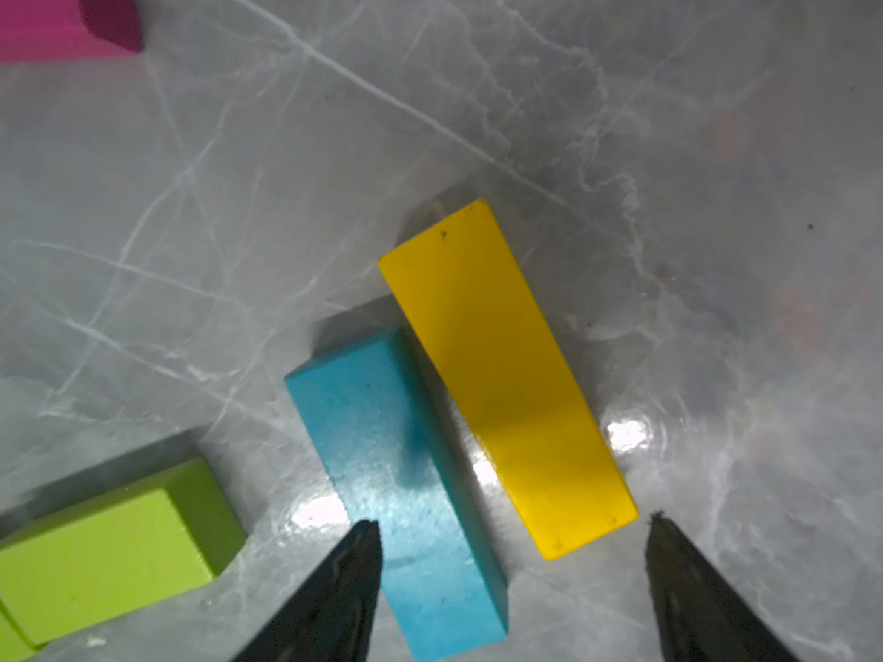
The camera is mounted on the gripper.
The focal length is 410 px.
**Are the gripper fingertips closer than 10 cm to the yellow block at (454, 276)?**
Yes.

**How should I move — left/right, up/down — so the gripper aims at the blue block at (361, 397)? Round it.**
4 cm to the left, then 2 cm up.

**How much further along its pointing direction must the tool tip go to reach the level of the blue block at (361, 397)? Round it.**
2 cm.

